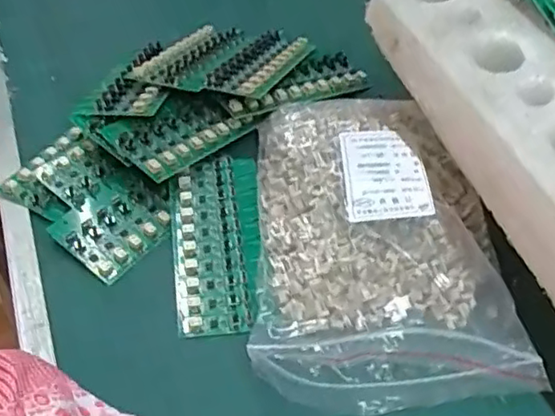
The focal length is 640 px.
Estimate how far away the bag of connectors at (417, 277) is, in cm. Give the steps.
Edge pixels: (398, 99), (398, 410)
Real size ≈ 19.5 cm
Apparent size = 410 - 99 = 311 px
Distance from the camera = focal length · real size / apparent size = 640 · 19.5 / 311 = 40.1 cm
